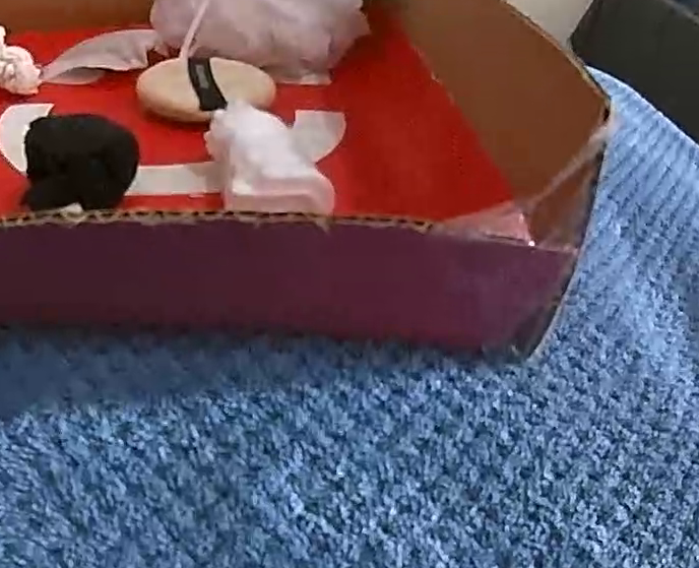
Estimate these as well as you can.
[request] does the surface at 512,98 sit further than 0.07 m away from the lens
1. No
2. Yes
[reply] 2
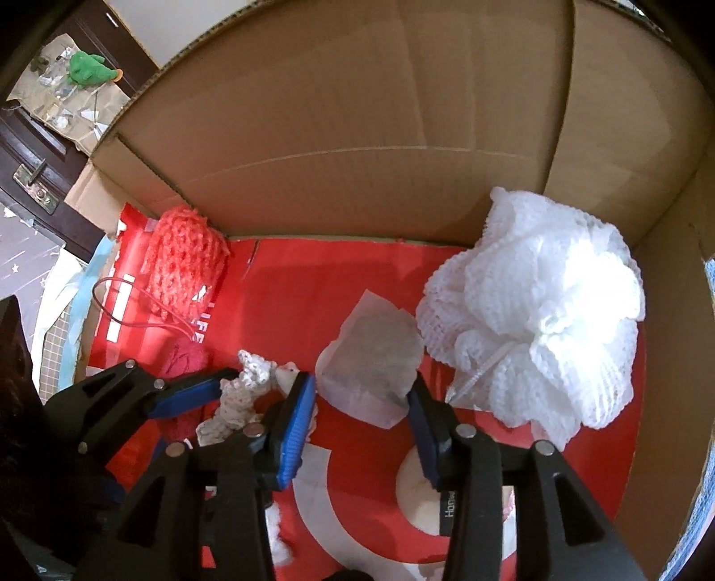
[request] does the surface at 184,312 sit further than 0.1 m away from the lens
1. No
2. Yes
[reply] 2
